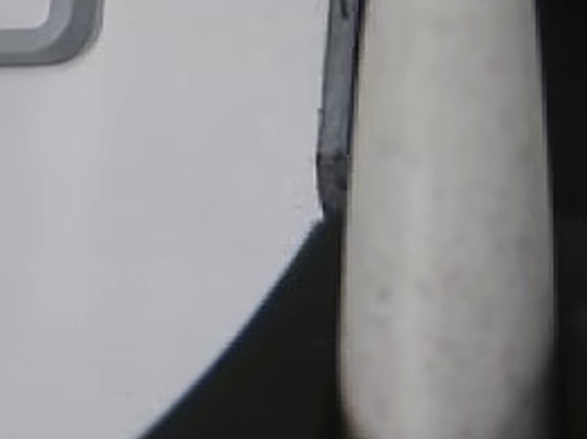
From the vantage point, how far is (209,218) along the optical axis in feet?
0.99

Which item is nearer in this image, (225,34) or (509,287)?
(509,287)

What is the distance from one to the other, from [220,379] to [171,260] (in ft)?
0.71

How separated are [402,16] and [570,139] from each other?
0.17 meters

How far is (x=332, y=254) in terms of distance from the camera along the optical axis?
0.11 metres

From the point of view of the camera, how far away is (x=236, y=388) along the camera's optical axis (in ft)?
0.29

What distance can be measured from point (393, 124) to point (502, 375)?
0.079 feet

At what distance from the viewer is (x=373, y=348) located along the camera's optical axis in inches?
3.59

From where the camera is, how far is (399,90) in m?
0.10

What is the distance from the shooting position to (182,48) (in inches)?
12.24

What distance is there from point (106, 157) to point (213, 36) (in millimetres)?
44

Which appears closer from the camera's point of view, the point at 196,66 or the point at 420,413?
the point at 420,413

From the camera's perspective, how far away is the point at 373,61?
4.07 inches

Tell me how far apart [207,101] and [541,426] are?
0.23m

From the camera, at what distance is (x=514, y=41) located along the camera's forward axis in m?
0.10

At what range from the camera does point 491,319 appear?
0.295ft

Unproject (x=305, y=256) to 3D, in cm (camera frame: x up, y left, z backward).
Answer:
(-0.4, -0.1, -10.9)

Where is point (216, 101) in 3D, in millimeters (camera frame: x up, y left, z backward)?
(32, 21, -305)

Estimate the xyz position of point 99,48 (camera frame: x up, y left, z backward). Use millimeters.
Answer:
(49, 54, -320)

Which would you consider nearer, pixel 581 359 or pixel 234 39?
pixel 581 359
